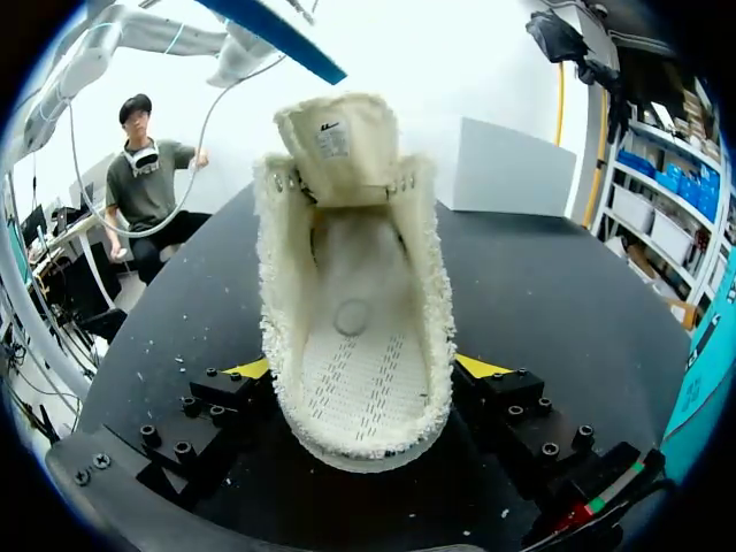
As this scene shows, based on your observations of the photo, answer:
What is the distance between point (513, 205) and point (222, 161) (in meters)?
1.62

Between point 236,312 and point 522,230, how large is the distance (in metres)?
0.36

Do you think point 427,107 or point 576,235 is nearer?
point 576,235

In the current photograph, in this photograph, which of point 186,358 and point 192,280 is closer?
point 186,358

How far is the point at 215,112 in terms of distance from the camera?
3.423ft

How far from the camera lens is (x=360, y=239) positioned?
0.12 m

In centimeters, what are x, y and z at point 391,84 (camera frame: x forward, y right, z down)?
(113.6, 13.2, -114.2)

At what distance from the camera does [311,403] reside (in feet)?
0.25

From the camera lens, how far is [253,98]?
105.8 cm

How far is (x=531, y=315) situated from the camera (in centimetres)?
15.8

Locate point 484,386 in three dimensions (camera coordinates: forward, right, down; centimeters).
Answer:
(7.0, 3.9, 3.9)

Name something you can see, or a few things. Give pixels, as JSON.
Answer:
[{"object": "shoe", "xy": [354, 289]}]

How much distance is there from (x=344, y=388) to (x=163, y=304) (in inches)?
7.49

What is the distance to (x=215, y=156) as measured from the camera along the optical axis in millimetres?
1219

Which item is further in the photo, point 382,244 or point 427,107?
point 427,107

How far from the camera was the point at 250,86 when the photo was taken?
1.01m

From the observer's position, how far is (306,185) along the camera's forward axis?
109mm

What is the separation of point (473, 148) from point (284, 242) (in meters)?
0.31
